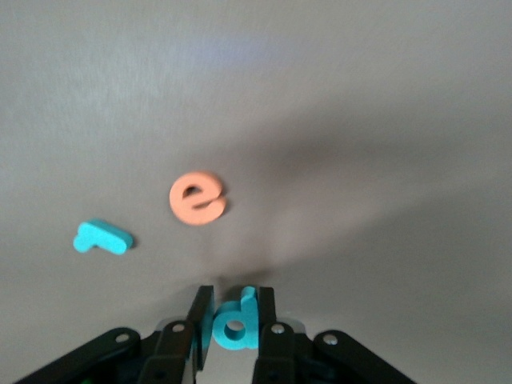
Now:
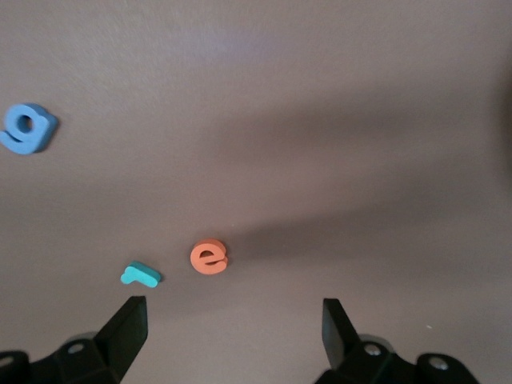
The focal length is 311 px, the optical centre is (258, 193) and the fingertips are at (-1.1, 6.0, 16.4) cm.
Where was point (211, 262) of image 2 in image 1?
[200, 205]
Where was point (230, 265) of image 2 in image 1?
[228, 211]
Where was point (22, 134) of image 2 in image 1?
out of view
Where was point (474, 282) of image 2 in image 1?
out of view
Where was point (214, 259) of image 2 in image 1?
[204, 199]
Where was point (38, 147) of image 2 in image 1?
out of view
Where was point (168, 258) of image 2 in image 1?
[141, 207]
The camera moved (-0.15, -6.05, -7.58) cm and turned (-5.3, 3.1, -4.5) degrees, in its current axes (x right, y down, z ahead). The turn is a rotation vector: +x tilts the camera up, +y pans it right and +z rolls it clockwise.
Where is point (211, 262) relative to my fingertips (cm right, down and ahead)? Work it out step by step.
In image 1: (200, 205)
Lens distortion: small
With the camera's turn undone = (200, 205) rotated by (5.3, -3.1, 4.5) degrees = (183, 171)
Shift in y = 171 - 262 = -91 px
Pixels from centre = 171 - 193 = -22 px
Depth = (focal length * move down - pixels from centre * move ahead) / shift = (311 * (-6.05) - (-22) * (-7.58)) / (-91) = (-1881.55 - 166.76) / (-91) = -2048.31 / (-91) = 22.5 cm
Right of the camera = (x - centre x) * depth / focal length = (211 - 258) * 22.5 / 311 = -3.4 cm
Down from the camera = (y - centre y) * depth / focal length = (262 - 193) * 22.5 / 311 = 5.0 cm
Offset = (right, down, depth) - fingertips = (-3.4, 5.0, 22.5) - (-1.1, 6.0, 16.4) = (-2.3, -1.0, 6.1) cm
Between the fingers? no
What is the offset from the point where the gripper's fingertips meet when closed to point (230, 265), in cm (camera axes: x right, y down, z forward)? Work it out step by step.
In image 1: (228, 211)
Lens distortion: small
With the camera's turn undone = (228, 211) rotated by (5.3, -3.1, 4.5) degrees = (211, 179)
Shift in y = 179 - 265 = -86 px
Pixels from centre = 179 - 193 = -14 px
Depth = (focal length * move down - pixels from centre * move ahead) / shift = (311 * (-6.05) - (-14) * (-7.58)) / (-86) = (-1881.55 - 106.12) / (-86) = -1987.67 / (-86) = 23.1 cm
Right of the camera = (x - centre x) * depth / focal length = (230 - 258) * 23.1 / 311 = -2.1 cm
Down from the camera = (y - centre y) * depth / focal length = (265 - 193) * 23.1 / 311 = 5.3 cm
Offset = (right, down, depth) - fingertips = (-2.1, 5.3, 23.1) - (-1.1, 6.0, 16.4) = (-1.0, -0.7, 6.7) cm
Between the fingers? no
